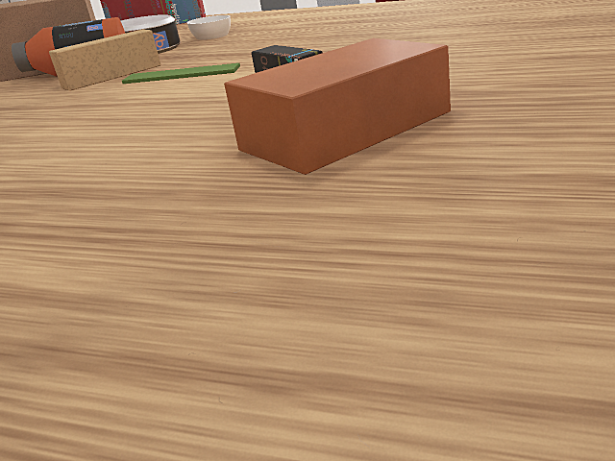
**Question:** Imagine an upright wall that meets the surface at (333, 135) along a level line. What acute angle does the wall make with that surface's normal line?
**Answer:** Approximately 90 degrees.

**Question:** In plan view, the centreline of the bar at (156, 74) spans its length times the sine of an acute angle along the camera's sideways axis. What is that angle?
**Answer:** Approximately 78 degrees.

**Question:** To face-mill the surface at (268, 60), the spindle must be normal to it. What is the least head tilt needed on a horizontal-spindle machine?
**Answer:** Approximately 1 degree.

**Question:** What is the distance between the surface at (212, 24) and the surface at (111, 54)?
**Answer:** Approximately 17.5cm.

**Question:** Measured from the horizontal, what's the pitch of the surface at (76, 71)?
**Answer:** Approximately 90 degrees.

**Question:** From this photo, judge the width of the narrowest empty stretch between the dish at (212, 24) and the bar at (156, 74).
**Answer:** Approximately 16.8cm.

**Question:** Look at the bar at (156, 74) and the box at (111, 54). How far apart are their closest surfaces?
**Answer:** Approximately 1.6cm.

